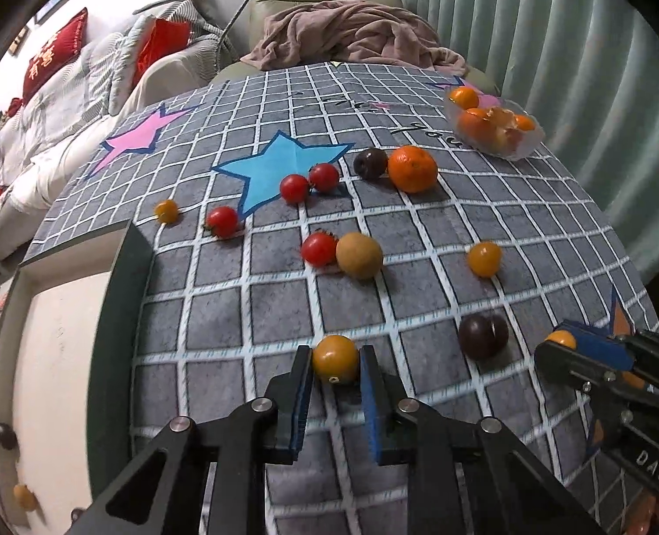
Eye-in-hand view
Question: Give me the direct distance from the dark-walled box at (127, 300) to the small yellow-orange tomato at (335, 362). Use centimetres.
Answer: Around 12.9 centimeters.

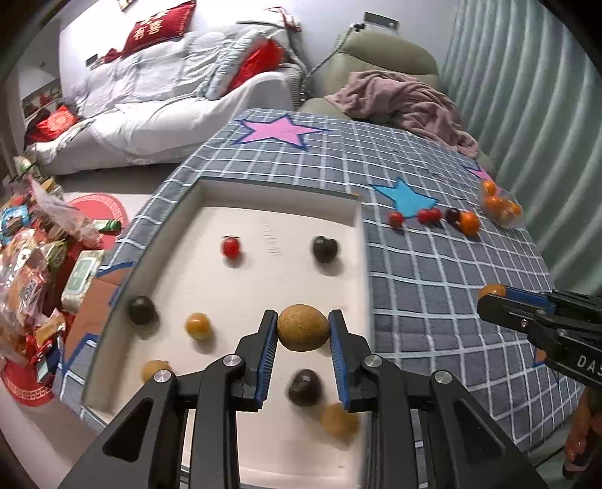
Question: Give me the direct distance from the tan round fruit at (303, 327) to the white tray at (263, 225). Use centimetres.
Answer: Around 17.8 centimeters.

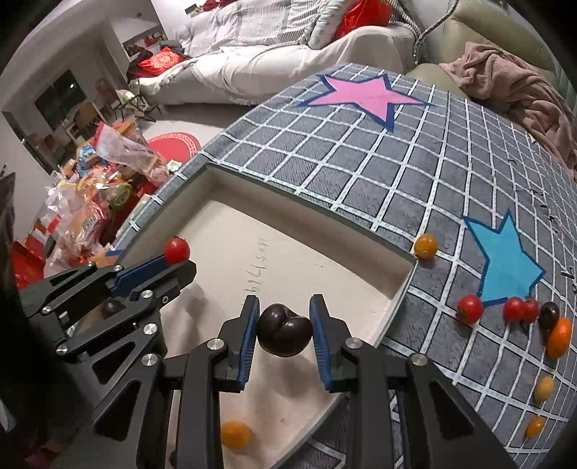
Question: Give me the direct distance from the surface at (282, 66) to the surface at (142, 179). Use centimetres.
Answer: Around 77.9 centimeters.

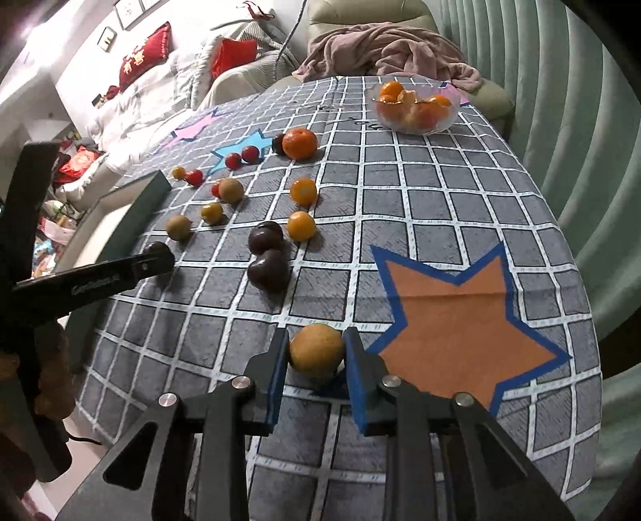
Question: Give me the direct distance from the surface at (132, 415) to the big orange at (299, 143). Use centimetres.
Answer: Around 29.5 centimeters.

